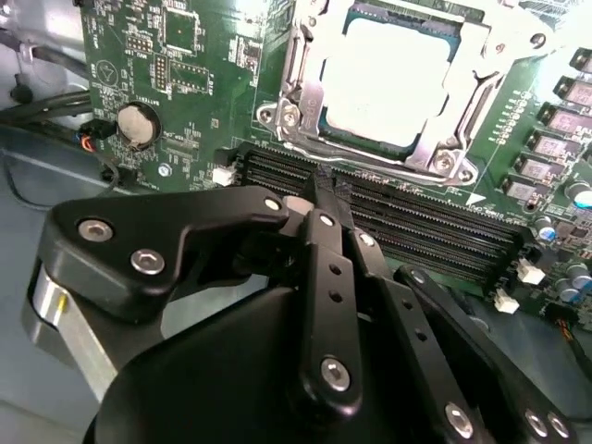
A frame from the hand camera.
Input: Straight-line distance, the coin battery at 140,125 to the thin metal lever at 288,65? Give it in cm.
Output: 8.4
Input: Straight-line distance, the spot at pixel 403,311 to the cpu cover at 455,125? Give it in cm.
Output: 9.3
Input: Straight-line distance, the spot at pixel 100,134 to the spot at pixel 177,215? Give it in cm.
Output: 13.3
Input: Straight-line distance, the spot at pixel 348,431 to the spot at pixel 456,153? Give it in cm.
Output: 12.6
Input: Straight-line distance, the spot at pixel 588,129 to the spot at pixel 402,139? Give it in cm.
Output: 7.0
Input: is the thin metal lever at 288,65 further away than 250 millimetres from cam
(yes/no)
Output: no
